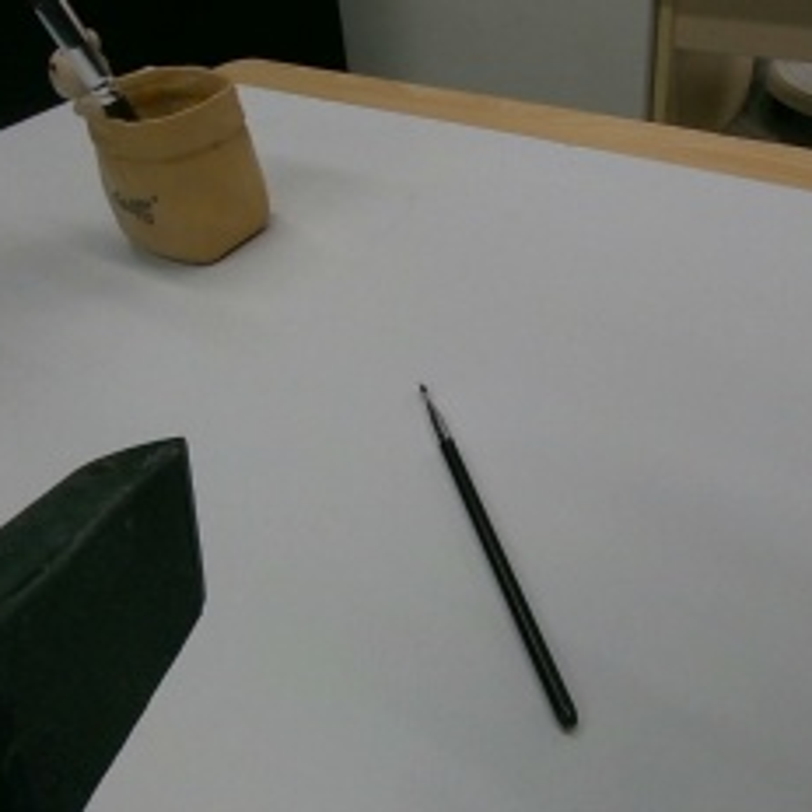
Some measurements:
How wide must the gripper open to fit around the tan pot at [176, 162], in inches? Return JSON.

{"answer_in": 3.1}

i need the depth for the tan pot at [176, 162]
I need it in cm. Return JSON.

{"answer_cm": 36.2}

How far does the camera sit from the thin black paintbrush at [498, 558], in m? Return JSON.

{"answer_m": 0.241}

